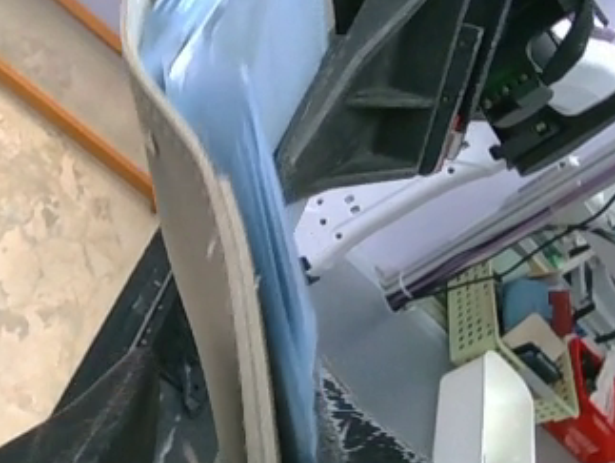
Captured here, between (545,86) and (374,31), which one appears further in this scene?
(545,86)

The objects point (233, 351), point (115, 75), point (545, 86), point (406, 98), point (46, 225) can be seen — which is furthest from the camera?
point (115, 75)

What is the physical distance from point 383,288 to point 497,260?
0.236 meters

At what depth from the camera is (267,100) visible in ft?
0.538

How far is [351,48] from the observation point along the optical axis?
198 mm

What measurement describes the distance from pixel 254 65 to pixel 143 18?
3.8 cm

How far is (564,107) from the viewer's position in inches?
21.37

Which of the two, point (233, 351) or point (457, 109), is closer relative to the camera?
point (233, 351)

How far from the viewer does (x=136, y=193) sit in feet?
2.553

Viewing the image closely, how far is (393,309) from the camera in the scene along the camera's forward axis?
3.386 feet

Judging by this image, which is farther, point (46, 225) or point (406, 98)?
point (46, 225)

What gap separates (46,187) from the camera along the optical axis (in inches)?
27.22

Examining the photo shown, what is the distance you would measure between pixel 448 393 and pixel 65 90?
1.987 feet

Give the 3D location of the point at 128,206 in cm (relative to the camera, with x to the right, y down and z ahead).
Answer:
(-18.6, -2.6, 76.2)

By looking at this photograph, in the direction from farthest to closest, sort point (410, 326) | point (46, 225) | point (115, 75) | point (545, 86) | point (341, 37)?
point (410, 326)
point (115, 75)
point (46, 225)
point (545, 86)
point (341, 37)

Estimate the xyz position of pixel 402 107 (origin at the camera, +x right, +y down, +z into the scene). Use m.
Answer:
(0.030, -0.039, 0.235)

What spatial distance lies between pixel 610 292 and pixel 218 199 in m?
1.576

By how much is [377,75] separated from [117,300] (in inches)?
20.33

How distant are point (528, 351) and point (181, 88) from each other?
1005mm

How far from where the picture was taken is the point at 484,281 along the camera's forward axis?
1.096 metres

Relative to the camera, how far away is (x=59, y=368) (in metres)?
0.606

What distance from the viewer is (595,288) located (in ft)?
5.039

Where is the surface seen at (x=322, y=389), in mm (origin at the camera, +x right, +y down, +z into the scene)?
(2, 26, 121)
